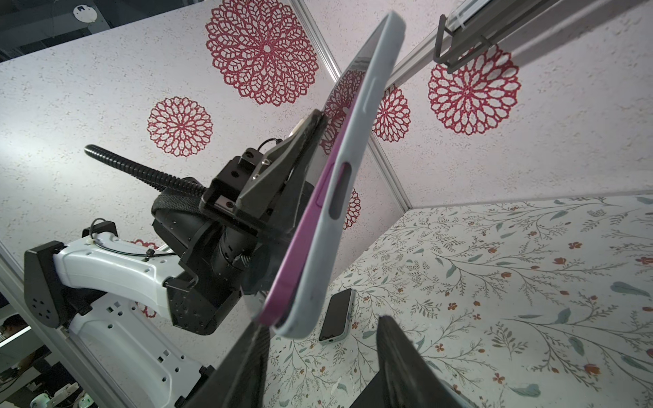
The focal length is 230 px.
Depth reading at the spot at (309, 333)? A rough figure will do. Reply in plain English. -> The estimated depth of the spot at (309, 333) from the camera is 3 in.
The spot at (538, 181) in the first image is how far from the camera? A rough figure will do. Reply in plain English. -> The distance from the camera to the spot at (538, 181) in the first image comes out to 21 in.
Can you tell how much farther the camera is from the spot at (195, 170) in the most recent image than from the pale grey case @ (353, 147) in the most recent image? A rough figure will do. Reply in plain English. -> The extra depth of the spot at (195, 170) in the most recent image over the pale grey case @ (353, 147) in the most recent image is 23 in.
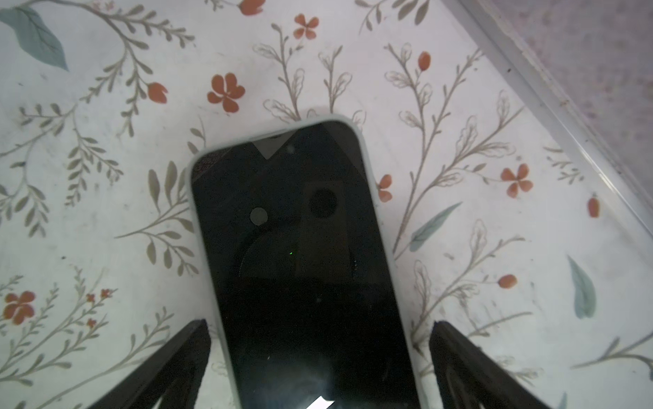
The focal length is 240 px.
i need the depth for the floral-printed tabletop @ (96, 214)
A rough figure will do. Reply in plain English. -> From the viewpoint of this photo, the floral-printed tabletop @ (96, 214) is 4 in away.
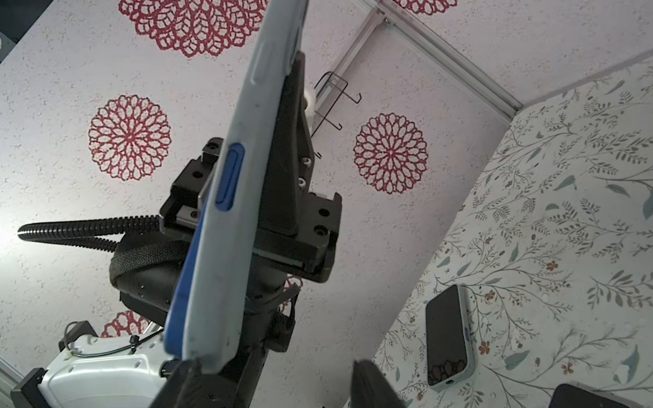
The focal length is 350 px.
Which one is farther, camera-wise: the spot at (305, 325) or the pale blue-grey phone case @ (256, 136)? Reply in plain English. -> Of the pair the spot at (305, 325) and the pale blue-grey phone case @ (256, 136), the one farther out is the spot at (305, 325).
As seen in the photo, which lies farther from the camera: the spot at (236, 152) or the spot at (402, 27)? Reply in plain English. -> Of the pair the spot at (236, 152) and the spot at (402, 27), the one farther out is the spot at (402, 27).
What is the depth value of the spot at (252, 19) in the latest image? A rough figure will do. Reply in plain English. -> The range from the camera to the spot at (252, 19) in the latest image is 29 in.
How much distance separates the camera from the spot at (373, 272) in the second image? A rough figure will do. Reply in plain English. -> The distance from the camera to the spot at (373, 272) in the second image is 4 in.
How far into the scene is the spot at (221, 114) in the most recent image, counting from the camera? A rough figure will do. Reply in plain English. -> Relative to the camera, the spot at (221, 114) in the most recent image sits at a depth of 28 in.
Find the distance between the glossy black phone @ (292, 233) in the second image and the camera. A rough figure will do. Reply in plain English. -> The distance from the camera to the glossy black phone @ (292, 233) in the second image is 4 in.
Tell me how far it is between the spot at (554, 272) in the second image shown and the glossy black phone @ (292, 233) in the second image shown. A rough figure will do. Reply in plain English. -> Taking depth into account, the spot at (554, 272) in the second image shown and the glossy black phone @ (292, 233) in the second image shown are 5 in apart.
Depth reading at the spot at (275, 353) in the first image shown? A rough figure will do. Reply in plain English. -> The distance from the camera to the spot at (275, 353) in the first image shown comes out to 23 in.
